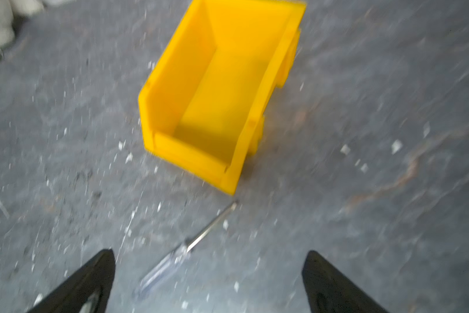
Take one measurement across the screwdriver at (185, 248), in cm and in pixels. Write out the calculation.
True size ≈ 15.6 cm
Edges: (133, 296), (237, 203)
Size in pixels = √((237 − 133)² + (296 − 203)²) = 140 px
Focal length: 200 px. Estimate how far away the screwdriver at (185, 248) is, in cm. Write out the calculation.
Depth = focal length × true size / size in pixels = 200 × 15.6 / 140 = 22.3 cm
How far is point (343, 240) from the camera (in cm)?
19.7
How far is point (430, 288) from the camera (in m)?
0.173
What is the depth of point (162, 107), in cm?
23.3
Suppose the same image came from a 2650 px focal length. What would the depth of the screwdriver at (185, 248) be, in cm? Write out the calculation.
Depth = focal length × true size / size in pixels = 2650 × 15.6 / 140 = 295.3 cm
